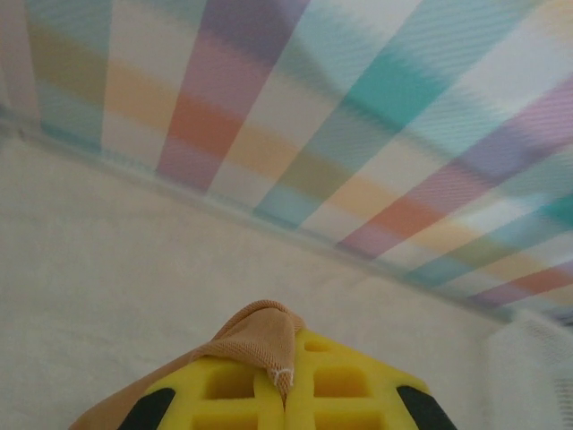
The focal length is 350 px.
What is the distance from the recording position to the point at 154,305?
460 mm

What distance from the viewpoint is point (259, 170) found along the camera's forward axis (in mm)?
533

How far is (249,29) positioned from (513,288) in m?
0.712

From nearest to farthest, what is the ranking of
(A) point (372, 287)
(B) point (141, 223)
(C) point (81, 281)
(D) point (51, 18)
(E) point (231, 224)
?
(D) point (51, 18)
(C) point (81, 281)
(B) point (141, 223)
(E) point (231, 224)
(A) point (372, 287)

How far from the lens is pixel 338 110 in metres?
0.425

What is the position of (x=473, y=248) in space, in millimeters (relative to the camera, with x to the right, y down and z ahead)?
(342, 58, 622)

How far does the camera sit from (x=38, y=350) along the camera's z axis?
0.385m

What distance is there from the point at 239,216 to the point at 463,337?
0.501 meters

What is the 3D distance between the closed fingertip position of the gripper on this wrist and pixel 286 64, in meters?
0.356

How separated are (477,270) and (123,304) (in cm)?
62.9

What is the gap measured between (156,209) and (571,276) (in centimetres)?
75.3

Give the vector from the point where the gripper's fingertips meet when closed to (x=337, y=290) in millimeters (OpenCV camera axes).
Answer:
(96, 93, 512)

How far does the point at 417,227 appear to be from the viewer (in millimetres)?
594

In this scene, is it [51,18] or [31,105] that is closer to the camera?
[51,18]

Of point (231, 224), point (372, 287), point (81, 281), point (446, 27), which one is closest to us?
point (446, 27)

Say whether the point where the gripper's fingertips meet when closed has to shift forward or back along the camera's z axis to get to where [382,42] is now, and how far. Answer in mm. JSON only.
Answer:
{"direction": "forward", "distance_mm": 258}

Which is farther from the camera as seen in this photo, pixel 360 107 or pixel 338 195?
pixel 338 195

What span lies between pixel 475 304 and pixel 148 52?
77.3cm

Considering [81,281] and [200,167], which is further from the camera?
[200,167]

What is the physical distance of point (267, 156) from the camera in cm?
50.7

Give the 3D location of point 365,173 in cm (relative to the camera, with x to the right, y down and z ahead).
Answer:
(12.2, -6.2, 50.7)

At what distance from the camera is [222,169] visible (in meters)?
0.542

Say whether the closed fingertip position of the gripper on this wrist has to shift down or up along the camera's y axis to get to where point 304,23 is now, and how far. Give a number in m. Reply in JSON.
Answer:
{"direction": "up", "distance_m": 0.226}

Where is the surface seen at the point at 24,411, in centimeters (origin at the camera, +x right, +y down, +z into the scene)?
(-26.4, 20.1, 35.8)

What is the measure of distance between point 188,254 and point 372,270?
13.50 inches

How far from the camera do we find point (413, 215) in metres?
0.570

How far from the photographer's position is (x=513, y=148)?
1.421 feet
